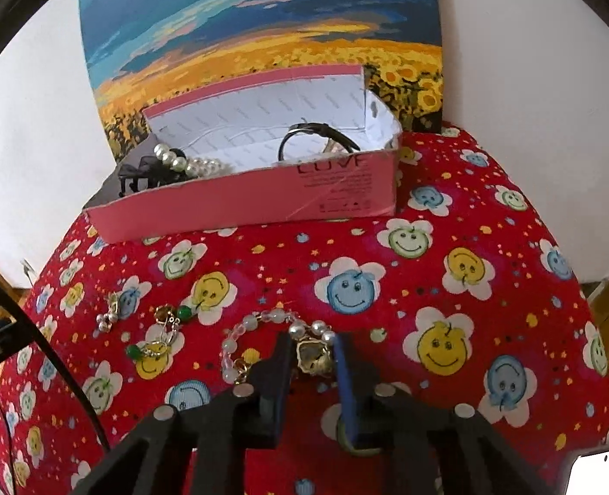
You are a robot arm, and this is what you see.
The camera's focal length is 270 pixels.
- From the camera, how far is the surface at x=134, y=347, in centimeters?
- about 13.1 cm
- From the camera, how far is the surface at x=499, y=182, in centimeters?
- about 19.9 cm
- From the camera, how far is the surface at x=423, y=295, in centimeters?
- about 13.3 cm
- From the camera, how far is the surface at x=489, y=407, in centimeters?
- about 8.3 cm
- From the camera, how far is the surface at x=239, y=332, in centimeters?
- about 13.4 cm
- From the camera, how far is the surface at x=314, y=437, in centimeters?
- about 9.2 cm
